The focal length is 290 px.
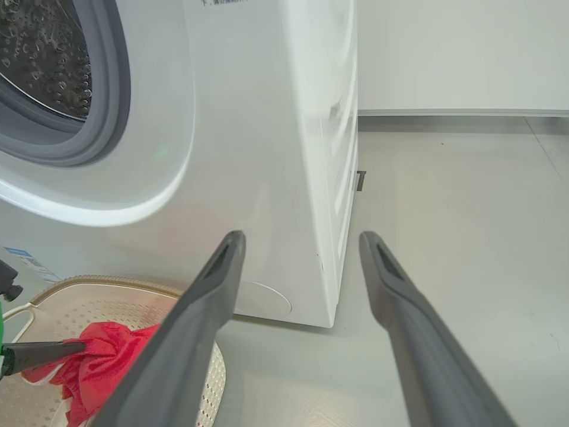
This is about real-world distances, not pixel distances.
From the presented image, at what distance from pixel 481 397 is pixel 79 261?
0.547m

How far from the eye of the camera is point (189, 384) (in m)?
0.062

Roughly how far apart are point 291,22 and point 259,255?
226 millimetres

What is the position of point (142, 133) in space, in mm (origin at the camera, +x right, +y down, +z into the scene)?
(-133, -75, 279)

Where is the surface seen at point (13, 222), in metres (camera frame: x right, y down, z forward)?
(-0.399, 0.013, 0.425)

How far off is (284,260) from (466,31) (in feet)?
2.194

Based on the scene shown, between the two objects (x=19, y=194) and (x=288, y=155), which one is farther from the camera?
(x=19, y=194)

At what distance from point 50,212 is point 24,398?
0.825 ft

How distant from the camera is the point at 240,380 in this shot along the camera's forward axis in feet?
1.357

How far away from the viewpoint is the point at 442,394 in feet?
0.195

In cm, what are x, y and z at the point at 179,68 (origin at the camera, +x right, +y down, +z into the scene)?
(-7.8, -10.8, 22.6)

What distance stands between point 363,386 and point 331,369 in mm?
49

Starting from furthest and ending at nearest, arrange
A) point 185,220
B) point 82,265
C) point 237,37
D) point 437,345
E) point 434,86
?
1. point 434,86
2. point 82,265
3. point 185,220
4. point 237,37
5. point 437,345

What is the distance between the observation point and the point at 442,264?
512 millimetres

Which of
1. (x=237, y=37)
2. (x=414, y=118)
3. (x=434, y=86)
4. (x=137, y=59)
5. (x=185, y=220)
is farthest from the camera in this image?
(x=414, y=118)

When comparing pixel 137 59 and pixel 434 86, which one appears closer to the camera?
pixel 137 59

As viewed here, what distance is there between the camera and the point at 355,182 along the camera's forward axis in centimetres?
68.5

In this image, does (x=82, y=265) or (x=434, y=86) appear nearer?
(x=82, y=265)

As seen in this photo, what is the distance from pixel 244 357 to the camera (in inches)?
17.28

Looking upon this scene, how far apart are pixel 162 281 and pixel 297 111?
1.123 ft

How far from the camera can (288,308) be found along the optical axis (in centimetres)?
40.6

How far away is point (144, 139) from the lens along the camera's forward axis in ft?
0.931

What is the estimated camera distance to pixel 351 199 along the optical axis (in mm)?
627
